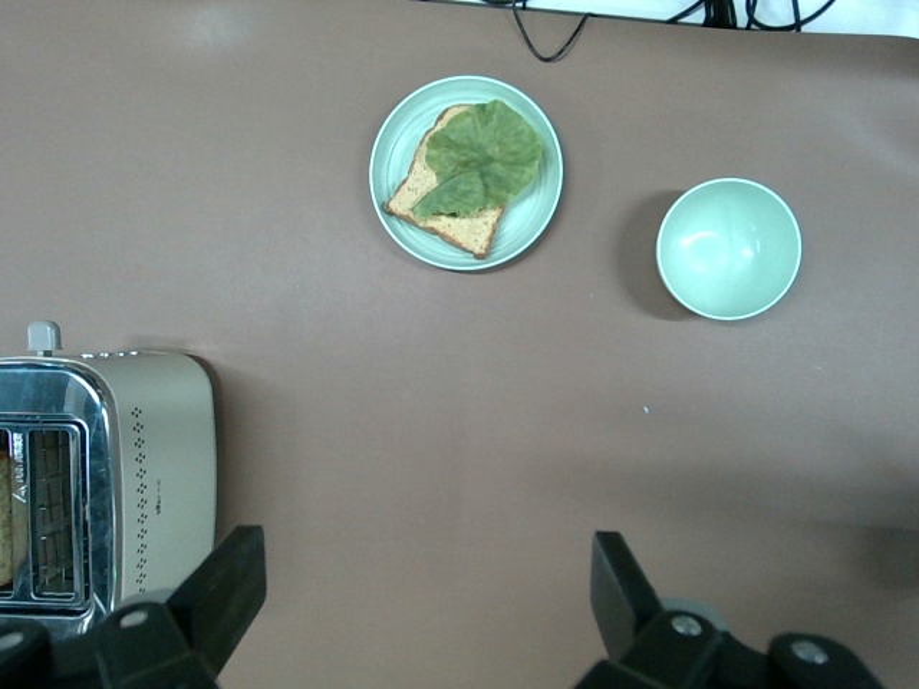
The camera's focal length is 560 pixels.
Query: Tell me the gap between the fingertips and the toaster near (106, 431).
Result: approximately 394 millimeters
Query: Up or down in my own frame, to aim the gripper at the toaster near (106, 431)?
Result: down
